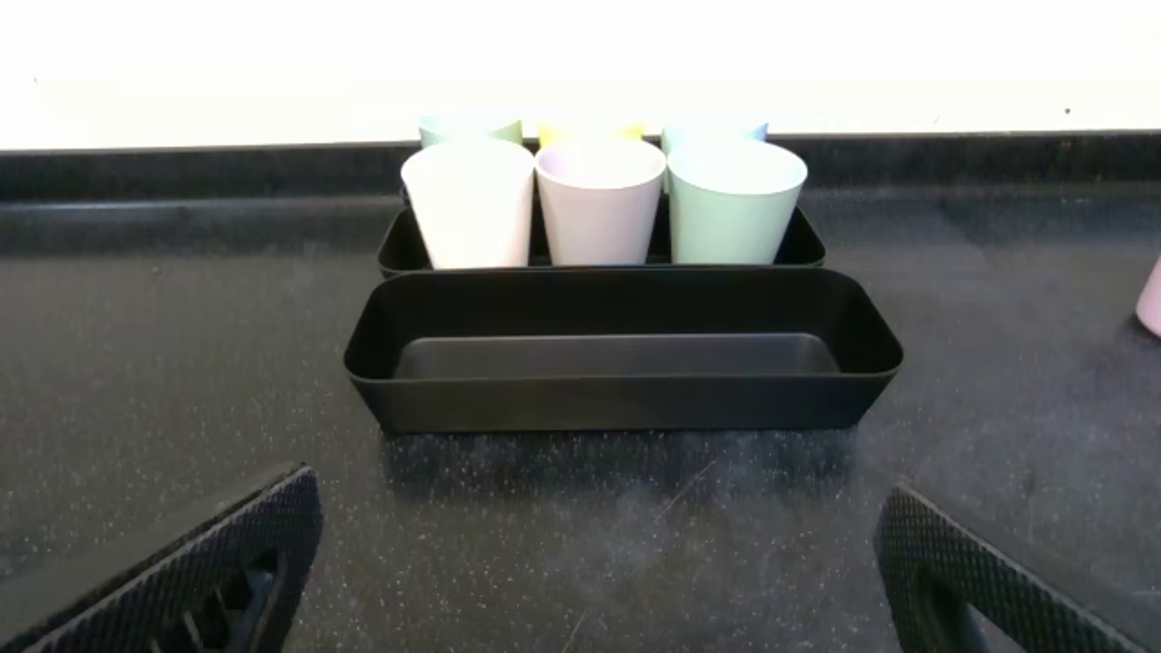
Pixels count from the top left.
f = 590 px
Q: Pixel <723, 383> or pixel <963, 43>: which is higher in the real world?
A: Pixel <963, 43>
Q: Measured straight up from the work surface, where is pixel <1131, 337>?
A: About 0.0 cm
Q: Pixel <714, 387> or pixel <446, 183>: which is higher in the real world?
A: Pixel <446, 183>
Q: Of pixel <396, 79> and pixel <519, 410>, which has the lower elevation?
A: Pixel <519, 410>
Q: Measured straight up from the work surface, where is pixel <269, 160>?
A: About 4.1 cm
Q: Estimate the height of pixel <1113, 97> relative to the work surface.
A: About 7.1 cm
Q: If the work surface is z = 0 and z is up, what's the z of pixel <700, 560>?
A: About 0.0 cm
